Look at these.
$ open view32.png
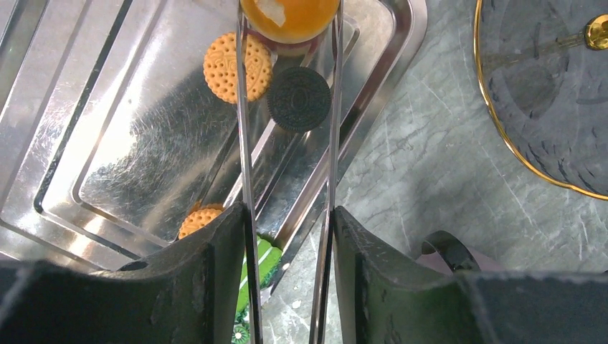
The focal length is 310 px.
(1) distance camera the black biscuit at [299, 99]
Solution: About 220 millimeters
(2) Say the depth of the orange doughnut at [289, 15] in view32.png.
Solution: About 179 millimeters
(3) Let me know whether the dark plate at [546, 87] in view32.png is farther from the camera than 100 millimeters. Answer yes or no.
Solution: Yes
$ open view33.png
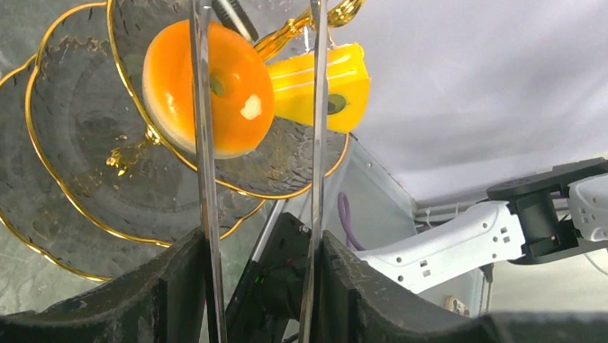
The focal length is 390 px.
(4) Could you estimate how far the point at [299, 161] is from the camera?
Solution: About 218 millimeters
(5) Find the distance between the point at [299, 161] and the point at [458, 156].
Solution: About 460 millimeters
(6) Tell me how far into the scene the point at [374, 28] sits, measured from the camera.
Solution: About 483 millimeters
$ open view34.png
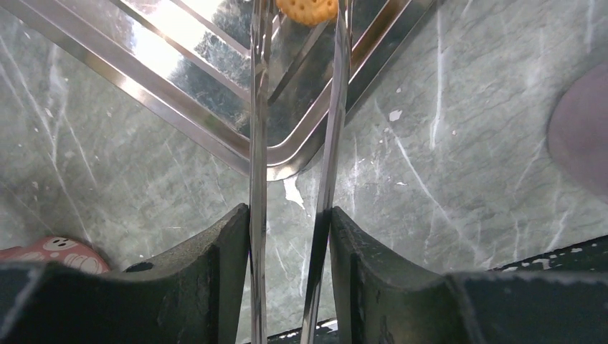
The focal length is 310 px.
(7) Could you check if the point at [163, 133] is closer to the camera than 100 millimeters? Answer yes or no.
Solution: No
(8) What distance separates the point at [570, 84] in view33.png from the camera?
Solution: About 471 millimeters
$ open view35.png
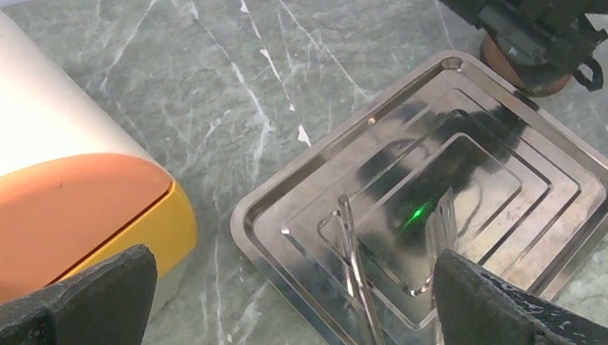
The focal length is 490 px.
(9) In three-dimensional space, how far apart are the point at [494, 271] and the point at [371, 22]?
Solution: About 328 millimeters
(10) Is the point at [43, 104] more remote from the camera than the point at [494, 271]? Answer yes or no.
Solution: No
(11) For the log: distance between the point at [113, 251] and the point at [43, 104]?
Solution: About 84 millimeters
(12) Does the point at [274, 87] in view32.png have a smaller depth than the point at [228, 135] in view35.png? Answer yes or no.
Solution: Yes
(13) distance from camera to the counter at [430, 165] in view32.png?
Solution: About 247 millimeters
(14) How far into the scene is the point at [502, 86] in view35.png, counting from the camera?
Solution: About 550 millimeters
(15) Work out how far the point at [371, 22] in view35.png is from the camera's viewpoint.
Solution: About 599 millimeters
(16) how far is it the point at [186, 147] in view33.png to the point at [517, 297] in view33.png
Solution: About 1530 millimeters
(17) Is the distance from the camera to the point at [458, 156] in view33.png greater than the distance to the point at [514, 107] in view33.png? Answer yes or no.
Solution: Yes
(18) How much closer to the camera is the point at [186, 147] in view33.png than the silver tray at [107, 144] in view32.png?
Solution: 58 millimeters
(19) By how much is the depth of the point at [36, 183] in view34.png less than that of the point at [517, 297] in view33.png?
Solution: 1141 millimeters
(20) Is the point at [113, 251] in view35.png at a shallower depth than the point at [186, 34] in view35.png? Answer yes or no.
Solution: Yes
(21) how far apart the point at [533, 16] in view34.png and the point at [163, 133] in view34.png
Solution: About 238 millimeters
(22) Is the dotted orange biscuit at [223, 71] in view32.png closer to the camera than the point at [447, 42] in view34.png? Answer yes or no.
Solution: No
